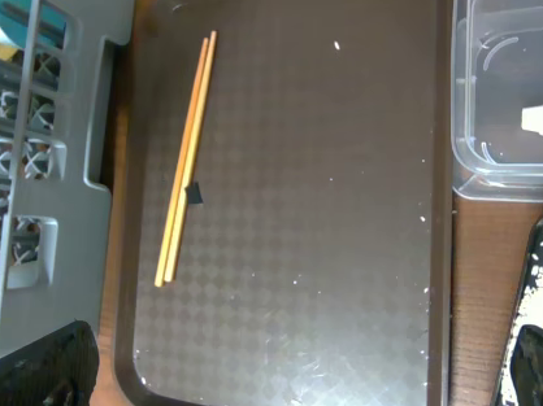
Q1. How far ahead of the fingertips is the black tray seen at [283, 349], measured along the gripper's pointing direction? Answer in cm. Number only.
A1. 19.5

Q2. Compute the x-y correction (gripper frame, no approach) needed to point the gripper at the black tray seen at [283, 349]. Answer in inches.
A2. 0.5 to the left, 7.1 down

